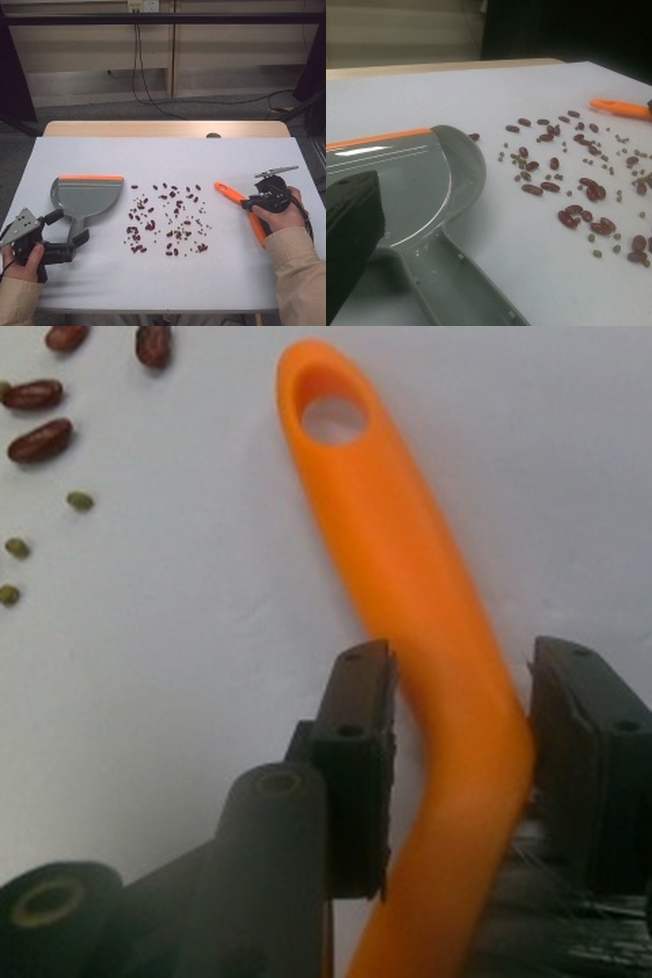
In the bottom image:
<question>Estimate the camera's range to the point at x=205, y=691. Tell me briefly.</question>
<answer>Maybe 12.8 cm.</answer>
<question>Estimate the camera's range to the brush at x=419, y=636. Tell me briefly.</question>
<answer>Maybe 9.5 cm.</answer>
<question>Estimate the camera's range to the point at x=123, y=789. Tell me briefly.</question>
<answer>Maybe 12.5 cm.</answer>
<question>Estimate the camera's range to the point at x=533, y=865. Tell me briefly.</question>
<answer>Maybe 8.4 cm.</answer>
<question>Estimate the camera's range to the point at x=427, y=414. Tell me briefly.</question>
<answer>Maybe 14.2 cm.</answer>
